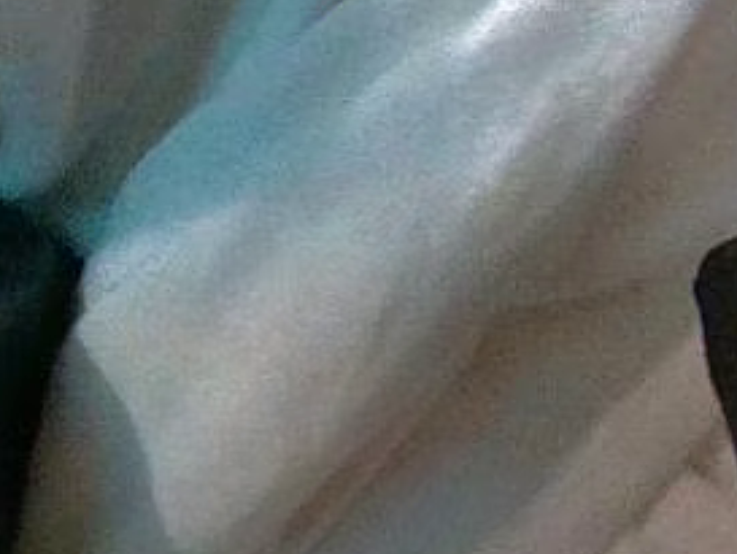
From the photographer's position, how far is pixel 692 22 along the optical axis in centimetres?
9.3

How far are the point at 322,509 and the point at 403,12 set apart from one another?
0.042 m

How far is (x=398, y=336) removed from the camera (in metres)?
0.083

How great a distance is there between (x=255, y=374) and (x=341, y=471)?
0.017m

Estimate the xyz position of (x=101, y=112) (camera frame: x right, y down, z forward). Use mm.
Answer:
(-22, -14, 88)

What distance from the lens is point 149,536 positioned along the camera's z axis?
0.079 metres

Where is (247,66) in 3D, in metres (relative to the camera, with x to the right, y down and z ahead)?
(-0.010, -0.017, 0.087)

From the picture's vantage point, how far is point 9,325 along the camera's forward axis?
76mm

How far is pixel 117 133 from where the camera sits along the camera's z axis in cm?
9.0

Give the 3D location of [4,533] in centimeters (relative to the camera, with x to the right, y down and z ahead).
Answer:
(-2.7, 1.9, 8.0)

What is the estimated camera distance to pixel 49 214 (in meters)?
0.090

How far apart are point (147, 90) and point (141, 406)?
27mm

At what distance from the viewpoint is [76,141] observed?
8.8 cm

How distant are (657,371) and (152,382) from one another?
0.057 metres

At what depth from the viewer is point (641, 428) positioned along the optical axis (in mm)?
114

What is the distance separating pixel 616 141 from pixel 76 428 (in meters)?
0.048

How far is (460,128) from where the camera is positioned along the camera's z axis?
0.277 ft

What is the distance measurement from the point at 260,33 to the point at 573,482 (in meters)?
0.056
